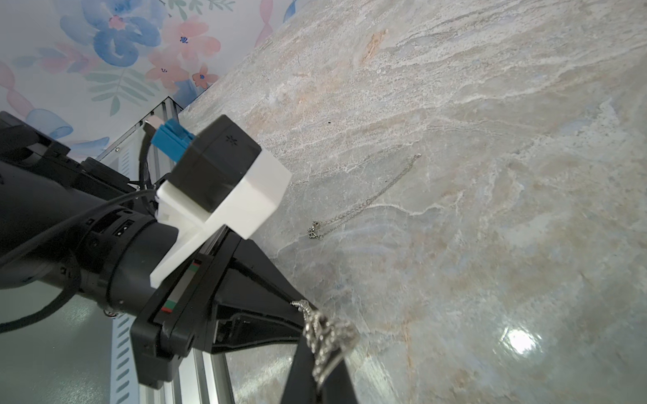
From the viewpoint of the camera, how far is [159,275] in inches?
6.06

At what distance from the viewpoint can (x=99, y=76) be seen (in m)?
0.48

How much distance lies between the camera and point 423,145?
0.879ft

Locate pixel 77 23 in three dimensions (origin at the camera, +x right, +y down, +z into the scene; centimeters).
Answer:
(-38.2, -26.0, 41.8)

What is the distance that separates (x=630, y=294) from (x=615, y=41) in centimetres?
19.8

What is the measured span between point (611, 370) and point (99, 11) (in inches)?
26.73

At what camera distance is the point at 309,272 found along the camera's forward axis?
0.27 metres

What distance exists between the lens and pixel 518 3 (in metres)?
0.29

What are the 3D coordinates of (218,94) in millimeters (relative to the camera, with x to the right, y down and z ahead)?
(-182, -174, 473)

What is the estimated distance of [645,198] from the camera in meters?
0.18

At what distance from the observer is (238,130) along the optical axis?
0.448ft

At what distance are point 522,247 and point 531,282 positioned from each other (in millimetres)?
23

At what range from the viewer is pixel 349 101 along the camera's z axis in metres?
0.33

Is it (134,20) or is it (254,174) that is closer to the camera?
(254,174)

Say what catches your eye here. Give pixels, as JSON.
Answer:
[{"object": "necklace", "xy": [328, 330]}]

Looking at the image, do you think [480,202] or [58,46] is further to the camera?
[58,46]

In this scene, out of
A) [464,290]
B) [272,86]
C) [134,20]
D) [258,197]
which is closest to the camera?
[258,197]

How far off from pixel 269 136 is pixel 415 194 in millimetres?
211
